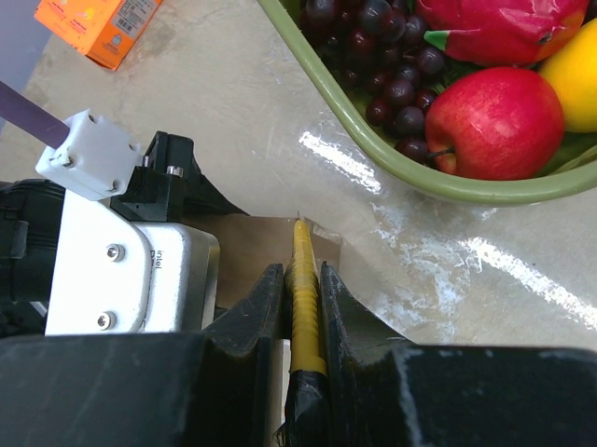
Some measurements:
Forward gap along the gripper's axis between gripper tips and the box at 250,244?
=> approximately 6.0 centimeters
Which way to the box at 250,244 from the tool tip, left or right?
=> left
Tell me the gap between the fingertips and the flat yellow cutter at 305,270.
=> approximately 1.3 centimeters
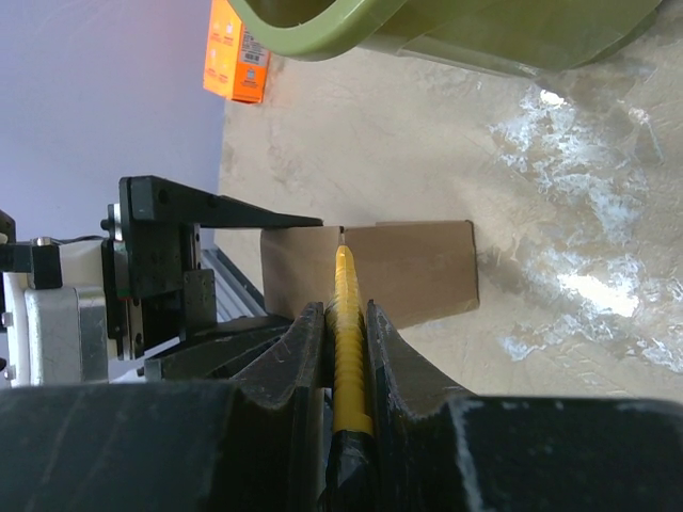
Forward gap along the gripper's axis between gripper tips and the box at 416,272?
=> approximately 7.8 centimeters
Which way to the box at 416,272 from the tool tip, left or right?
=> right
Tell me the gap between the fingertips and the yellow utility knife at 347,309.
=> approximately 1.6 centimeters
